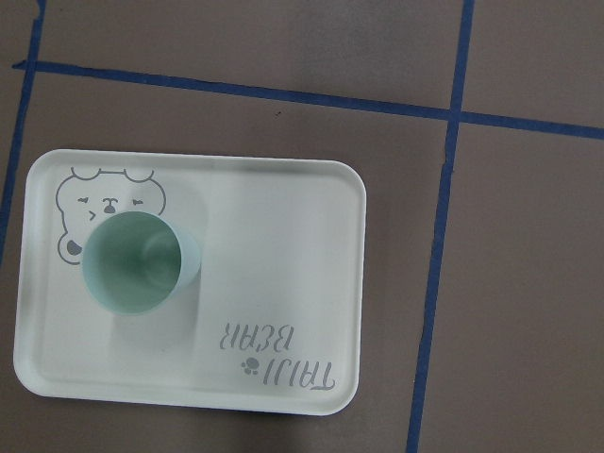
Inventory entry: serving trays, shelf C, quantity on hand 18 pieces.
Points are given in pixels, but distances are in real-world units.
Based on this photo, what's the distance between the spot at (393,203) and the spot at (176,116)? 0.215 m
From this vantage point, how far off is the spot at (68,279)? 0.401 m
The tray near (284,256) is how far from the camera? 0.395 m
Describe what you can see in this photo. A pale green cup stands on a white tray printed with a cartoon bear and the words "TAIJI BEAR", which appear upside down from this view. The tray rests on a plain brownish surface marked with crossing lines of blue tape.
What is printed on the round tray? The tray is actually rectangular with rounded corners, and it has a cartoon bear and the words "TAIJI BEAR" on it.
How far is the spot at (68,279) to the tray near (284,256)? 0.200 m
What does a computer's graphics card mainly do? It produces the images that are shown on the screen.
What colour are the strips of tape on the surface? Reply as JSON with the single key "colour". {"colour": "blue"}
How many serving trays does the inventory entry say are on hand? The entry lists 18 pieces on hand.
